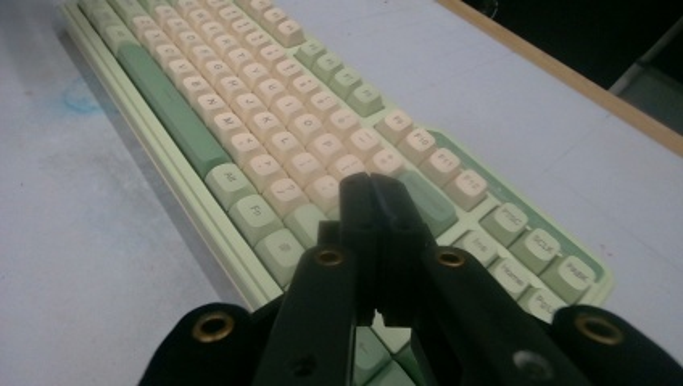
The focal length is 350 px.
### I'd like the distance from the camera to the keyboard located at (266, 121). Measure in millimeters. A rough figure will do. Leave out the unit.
199

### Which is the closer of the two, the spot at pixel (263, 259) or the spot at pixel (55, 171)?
spot at pixel (263, 259)

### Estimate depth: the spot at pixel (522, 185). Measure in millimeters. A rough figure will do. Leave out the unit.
256

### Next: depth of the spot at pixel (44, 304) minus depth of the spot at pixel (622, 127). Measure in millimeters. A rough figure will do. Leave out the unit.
-191

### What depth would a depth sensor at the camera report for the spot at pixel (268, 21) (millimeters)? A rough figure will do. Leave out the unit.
259

